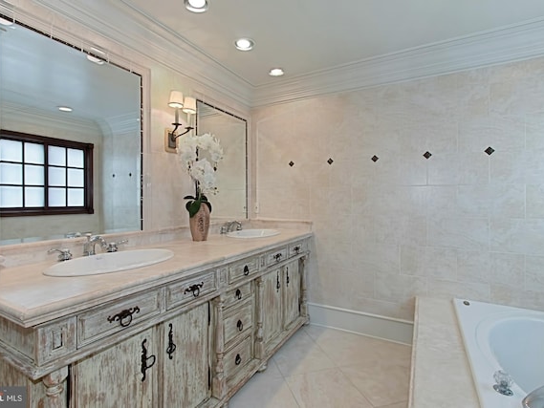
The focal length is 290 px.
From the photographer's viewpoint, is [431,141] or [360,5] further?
[431,141]

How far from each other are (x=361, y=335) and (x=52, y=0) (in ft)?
10.5

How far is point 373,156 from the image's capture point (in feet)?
8.69

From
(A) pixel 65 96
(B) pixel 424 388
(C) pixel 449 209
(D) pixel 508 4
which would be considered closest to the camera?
(B) pixel 424 388

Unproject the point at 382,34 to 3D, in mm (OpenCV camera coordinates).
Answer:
(820, -1254, 2168)

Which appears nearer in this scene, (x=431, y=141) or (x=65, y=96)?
(x=65, y=96)

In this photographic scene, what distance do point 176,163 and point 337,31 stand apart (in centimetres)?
153

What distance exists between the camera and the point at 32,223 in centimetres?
142

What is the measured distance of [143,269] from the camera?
1.25 meters

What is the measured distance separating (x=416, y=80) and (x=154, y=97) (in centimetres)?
212

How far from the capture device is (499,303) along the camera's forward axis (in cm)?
222

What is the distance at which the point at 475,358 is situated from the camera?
149 centimetres

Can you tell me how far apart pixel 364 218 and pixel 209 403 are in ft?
6.20

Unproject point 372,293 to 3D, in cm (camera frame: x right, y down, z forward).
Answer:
(91, 82, 266)

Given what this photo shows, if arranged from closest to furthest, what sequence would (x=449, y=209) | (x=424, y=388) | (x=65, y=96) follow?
(x=424, y=388), (x=65, y=96), (x=449, y=209)

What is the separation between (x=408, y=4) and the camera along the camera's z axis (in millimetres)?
1821

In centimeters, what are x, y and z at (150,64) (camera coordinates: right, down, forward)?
(-84, -97, 199)

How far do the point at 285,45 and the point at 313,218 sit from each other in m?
1.56

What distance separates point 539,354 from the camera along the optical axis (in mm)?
1819

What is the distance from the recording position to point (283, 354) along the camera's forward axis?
7.66 ft

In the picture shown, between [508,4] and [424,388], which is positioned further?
[508,4]

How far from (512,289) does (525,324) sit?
31 cm

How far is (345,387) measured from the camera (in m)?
1.94
